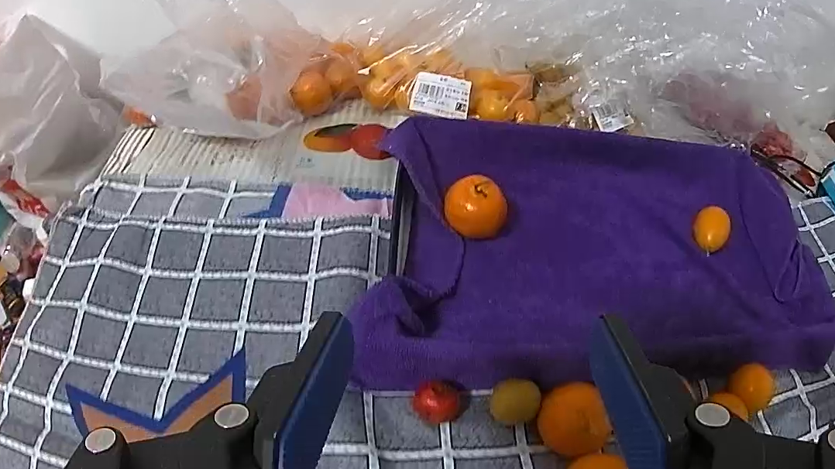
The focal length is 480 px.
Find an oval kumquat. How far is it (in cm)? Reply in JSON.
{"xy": [710, 228], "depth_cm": 33.8}
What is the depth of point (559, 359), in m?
0.242
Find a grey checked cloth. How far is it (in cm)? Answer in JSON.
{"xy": [186, 282], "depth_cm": 27.7}
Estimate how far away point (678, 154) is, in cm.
40.0
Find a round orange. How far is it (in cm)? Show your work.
Location: (476, 207)
Edges: (444, 207), (508, 207)
Span in the image = 508 − 444 = 64 px
Real span ≈ 4.3 cm
Depth = focal length × real span ÷ span in the image = 480 × 4.3 ÷ 64 = 32.2 cm
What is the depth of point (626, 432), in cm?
8.3
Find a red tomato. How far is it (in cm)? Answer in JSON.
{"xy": [438, 400], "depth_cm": 23.0}
